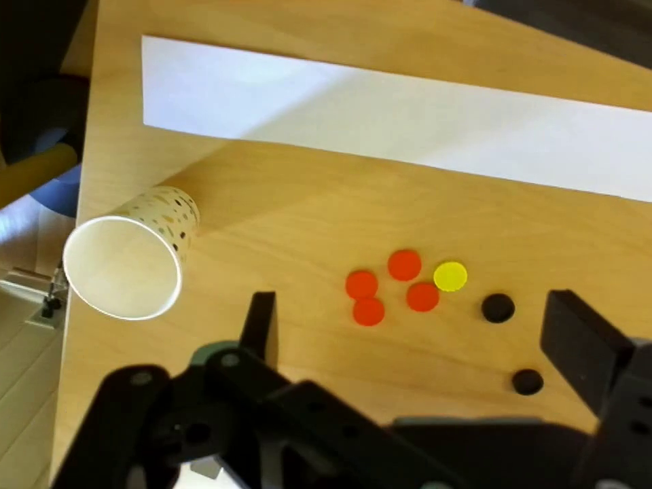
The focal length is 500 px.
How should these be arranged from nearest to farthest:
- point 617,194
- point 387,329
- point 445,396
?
point 617,194, point 387,329, point 445,396

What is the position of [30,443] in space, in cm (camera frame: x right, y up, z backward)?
(-74.8, -50.4, -124.7)

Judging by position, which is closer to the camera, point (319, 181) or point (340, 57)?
point (340, 57)

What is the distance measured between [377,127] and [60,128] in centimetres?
106.3

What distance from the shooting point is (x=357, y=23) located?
39.7 centimetres

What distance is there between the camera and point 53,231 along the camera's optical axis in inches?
61.92

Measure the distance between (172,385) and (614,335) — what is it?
10.9 centimetres

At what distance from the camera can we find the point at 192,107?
0.431 metres

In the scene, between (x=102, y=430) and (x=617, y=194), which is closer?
(x=102, y=430)

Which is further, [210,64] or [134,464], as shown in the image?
[210,64]

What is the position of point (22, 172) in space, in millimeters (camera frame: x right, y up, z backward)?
(-666, 158, -1084)

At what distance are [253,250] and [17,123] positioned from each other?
103.0cm

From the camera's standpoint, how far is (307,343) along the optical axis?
0.530m

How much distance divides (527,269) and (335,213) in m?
0.194

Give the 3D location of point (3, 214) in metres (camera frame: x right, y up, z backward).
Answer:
(-1.019, 0.095, -1.560)

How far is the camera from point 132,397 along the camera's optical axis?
0.328ft

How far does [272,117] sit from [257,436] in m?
0.366

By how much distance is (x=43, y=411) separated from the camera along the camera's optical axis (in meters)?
1.338

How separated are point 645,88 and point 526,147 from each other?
0.099m

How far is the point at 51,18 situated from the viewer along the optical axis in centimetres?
117.3

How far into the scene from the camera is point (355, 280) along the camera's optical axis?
489mm

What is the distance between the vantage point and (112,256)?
0.416m

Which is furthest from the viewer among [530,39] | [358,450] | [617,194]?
[617,194]
